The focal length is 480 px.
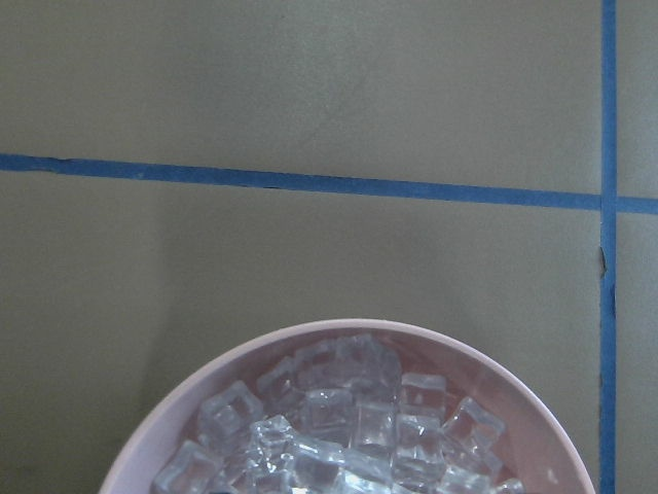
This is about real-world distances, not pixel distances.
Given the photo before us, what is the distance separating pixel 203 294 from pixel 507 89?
0.753 ft

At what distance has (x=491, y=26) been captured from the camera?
0.31 metres

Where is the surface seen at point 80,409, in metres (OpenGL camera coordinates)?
(-0.141, -0.093, -0.269)

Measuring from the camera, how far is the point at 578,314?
29.5 centimetres

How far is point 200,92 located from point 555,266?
0.24 metres

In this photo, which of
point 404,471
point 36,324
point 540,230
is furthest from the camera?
point 540,230

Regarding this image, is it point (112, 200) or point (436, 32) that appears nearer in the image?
point (112, 200)

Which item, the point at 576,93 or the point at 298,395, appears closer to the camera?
the point at 298,395

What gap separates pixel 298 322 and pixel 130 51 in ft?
0.64

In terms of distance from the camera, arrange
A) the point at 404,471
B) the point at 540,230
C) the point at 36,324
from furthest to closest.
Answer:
1. the point at 540,230
2. the point at 36,324
3. the point at 404,471

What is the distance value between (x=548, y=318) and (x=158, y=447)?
0.23m

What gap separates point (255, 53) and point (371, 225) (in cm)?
12.9

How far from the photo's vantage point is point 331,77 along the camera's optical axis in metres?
0.30

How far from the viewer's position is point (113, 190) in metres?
0.28

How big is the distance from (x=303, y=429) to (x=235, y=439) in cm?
3.3

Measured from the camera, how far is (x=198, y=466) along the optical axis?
0.737 feet

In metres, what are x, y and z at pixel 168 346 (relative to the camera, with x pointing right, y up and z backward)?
(-0.094, -0.058, -0.275)

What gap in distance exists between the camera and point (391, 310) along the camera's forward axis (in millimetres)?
287

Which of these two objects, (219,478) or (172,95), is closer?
(219,478)

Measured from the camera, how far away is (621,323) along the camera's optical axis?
296 millimetres

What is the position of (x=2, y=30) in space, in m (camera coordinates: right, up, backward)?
(-0.198, 0.130, -0.285)

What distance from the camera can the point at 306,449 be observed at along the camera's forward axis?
0.731ft

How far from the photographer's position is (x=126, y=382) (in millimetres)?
272
